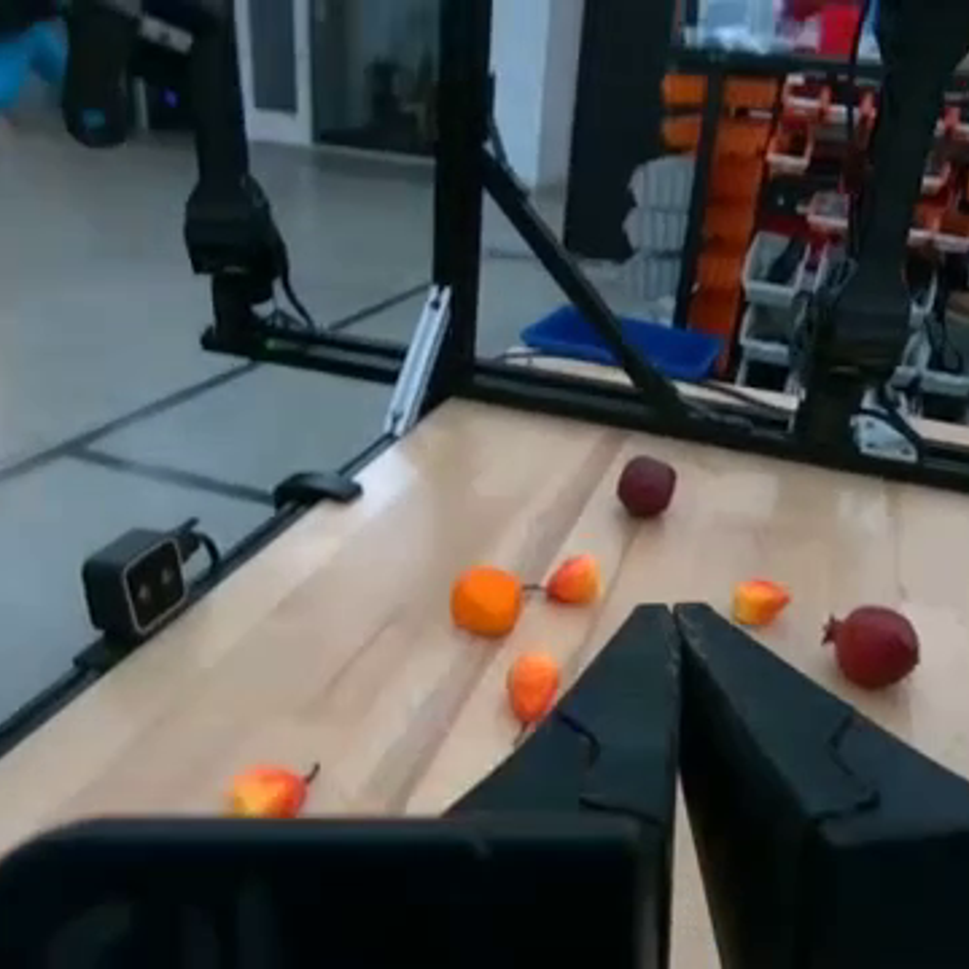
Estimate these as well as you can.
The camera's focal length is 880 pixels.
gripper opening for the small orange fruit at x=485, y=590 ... 4.0 cm.
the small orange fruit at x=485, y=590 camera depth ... 51.7 cm.
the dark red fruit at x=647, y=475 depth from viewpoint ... 65.9 cm.
